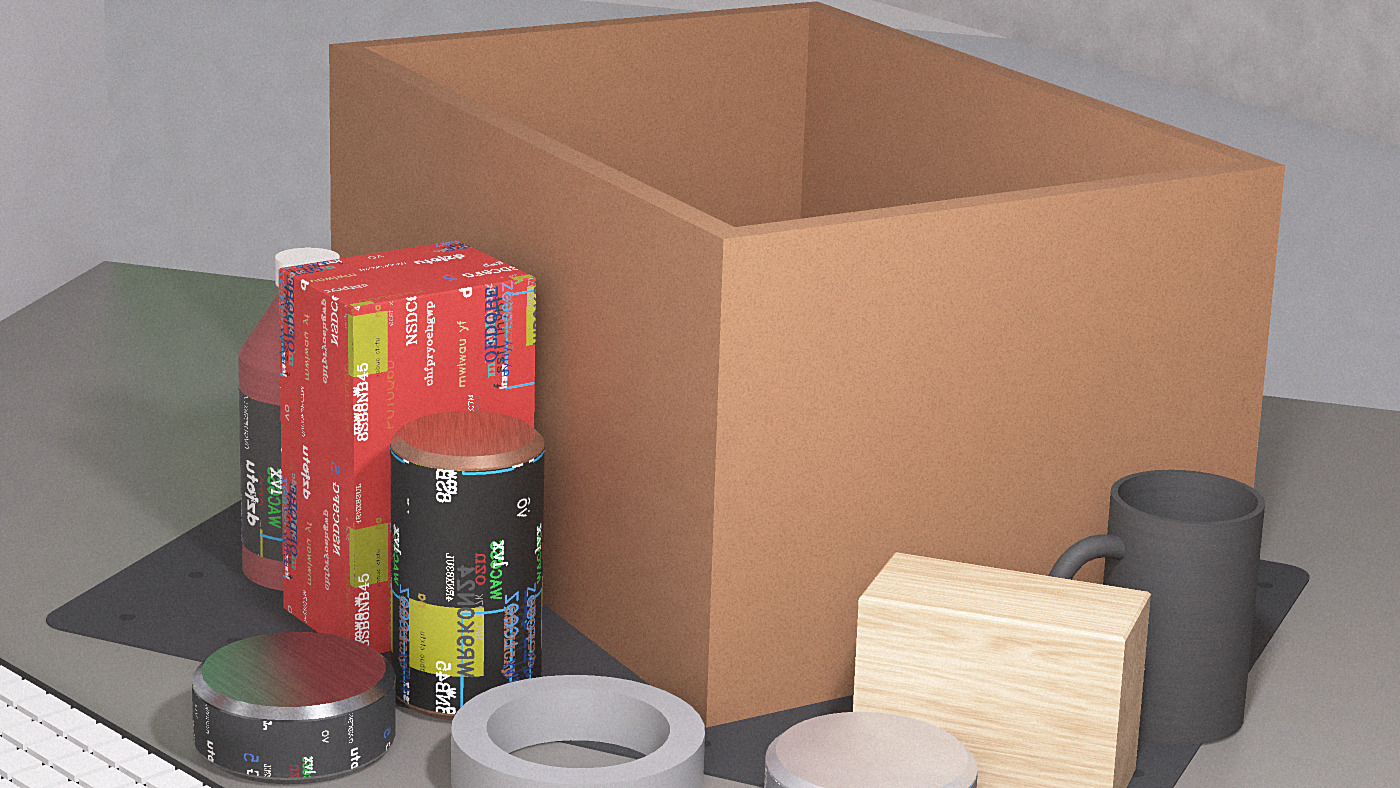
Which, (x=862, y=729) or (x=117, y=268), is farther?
(x=117, y=268)

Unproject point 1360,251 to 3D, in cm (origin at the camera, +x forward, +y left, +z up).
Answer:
(449.4, -99.7, 21.5)

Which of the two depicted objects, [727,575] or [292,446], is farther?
[292,446]

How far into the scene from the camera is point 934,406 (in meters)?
1.302

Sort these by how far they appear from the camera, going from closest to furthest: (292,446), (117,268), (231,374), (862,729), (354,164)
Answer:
(862,729)
(292,446)
(354,164)
(231,374)
(117,268)

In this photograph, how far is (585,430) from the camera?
4.433ft

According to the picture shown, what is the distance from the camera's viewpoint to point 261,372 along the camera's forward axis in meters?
1.388

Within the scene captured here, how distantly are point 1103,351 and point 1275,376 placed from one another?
263.1 cm

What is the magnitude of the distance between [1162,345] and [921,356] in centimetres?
13.5

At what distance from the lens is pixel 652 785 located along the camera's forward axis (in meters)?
1.193

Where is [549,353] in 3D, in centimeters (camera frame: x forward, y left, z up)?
(137.2, 6.9, 1.9)

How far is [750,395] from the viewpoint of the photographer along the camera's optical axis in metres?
1.250

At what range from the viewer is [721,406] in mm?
1244

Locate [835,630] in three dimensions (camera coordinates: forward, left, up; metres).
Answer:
(1.312, -0.060, -0.104)

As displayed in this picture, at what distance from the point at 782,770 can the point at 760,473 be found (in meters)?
0.145

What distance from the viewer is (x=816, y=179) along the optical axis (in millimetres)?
1691

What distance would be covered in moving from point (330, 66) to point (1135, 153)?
1.378 ft

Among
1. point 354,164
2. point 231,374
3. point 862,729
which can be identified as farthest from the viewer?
point 231,374

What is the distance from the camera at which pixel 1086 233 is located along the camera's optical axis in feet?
4.321

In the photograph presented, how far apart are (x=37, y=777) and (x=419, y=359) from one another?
0.254 m

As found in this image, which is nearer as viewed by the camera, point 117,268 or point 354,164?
point 354,164

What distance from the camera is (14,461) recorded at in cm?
157.7

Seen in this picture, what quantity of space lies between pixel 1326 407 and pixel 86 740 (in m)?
0.808
